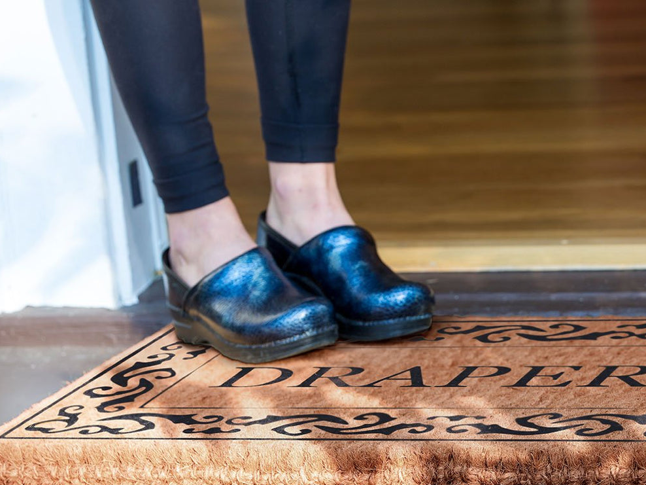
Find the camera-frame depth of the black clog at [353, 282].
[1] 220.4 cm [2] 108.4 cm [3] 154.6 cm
[3]
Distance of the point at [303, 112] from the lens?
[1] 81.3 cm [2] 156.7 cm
[2]
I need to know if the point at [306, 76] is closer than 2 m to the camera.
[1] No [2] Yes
[2]
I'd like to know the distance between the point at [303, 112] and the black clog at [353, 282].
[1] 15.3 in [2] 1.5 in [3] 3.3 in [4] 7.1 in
[4]
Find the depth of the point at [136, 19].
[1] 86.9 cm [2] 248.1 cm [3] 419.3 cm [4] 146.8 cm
[4]
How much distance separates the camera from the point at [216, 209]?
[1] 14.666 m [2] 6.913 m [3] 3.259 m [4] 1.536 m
[4]
